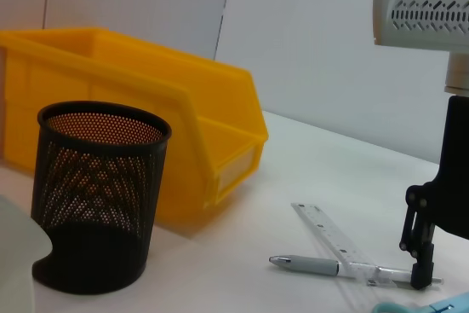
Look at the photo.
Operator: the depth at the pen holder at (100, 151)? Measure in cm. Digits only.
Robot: 30.2
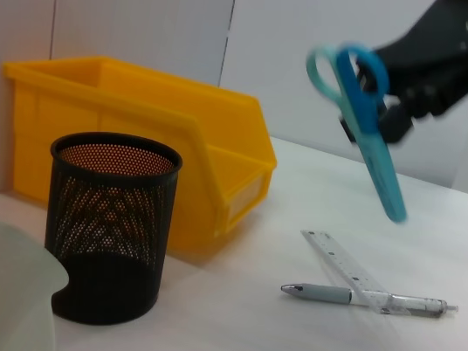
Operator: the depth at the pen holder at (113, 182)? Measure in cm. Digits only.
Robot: 31.1
